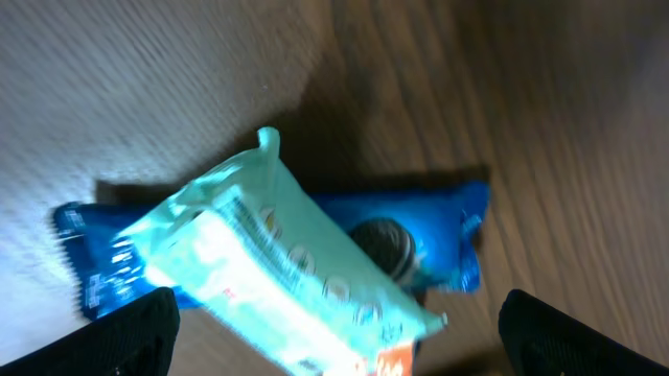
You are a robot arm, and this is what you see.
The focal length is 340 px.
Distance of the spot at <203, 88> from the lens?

Around 0.149 meters.

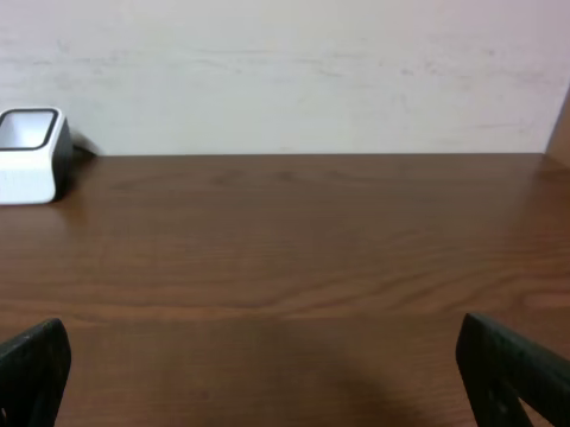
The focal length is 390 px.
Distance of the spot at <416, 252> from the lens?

Around 0.406 meters.

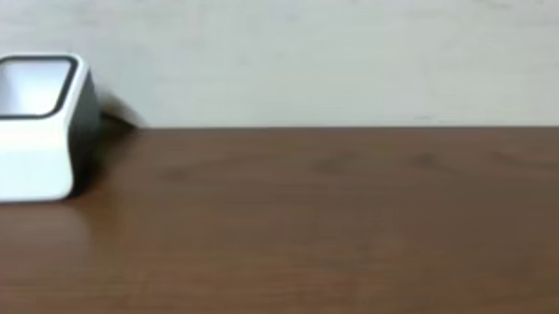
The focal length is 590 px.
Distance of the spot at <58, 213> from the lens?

Around 0.488 meters.

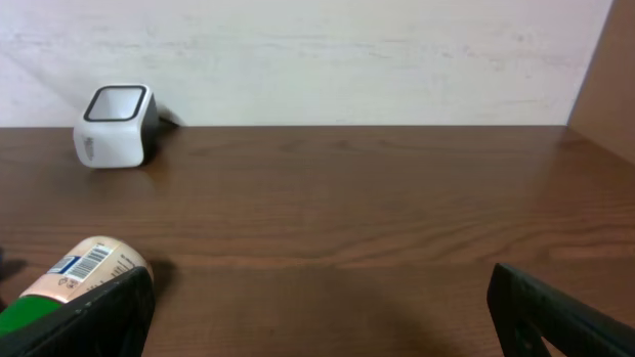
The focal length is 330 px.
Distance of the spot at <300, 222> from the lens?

Around 0.372 meters.

